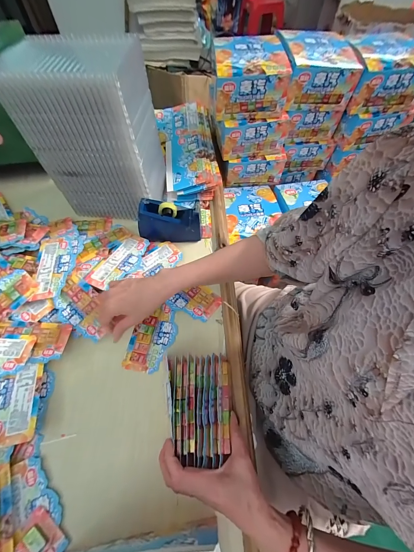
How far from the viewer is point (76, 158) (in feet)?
1.472

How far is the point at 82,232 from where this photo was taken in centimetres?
56.7

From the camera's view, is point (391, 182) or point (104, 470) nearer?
point (391, 182)

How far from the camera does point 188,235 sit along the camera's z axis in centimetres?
54.2

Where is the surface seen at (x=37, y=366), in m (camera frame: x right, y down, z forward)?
(-0.280, 0.148, 0.408)

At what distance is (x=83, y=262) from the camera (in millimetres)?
518

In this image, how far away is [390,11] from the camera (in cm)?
146.2

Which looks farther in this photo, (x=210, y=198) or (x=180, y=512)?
(x=210, y=198)

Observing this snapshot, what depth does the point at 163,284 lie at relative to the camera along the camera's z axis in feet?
1.259

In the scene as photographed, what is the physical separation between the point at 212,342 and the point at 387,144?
0.367 metres

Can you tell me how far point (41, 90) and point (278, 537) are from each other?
653 mm

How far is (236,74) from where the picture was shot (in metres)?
0.495

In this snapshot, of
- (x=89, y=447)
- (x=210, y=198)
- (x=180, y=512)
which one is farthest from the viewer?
(x=210, y=198)

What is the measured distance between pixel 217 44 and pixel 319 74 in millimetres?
228

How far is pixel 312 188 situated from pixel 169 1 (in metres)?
1.536

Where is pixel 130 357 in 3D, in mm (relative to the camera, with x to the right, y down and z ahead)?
(-133, 141, 434)

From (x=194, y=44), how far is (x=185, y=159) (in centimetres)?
140.1

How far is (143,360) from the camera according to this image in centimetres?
43.5

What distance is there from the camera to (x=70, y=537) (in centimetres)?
32.9

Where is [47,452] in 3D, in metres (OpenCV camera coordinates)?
(-0.239, 0.263, 0.374)

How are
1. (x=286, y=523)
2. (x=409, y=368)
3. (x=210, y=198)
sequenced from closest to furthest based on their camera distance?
1. (x=409, y=368)
2. (x=286, y=523)
3. (x=210, y=198)

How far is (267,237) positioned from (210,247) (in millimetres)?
191

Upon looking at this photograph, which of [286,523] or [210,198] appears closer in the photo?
[286,523]
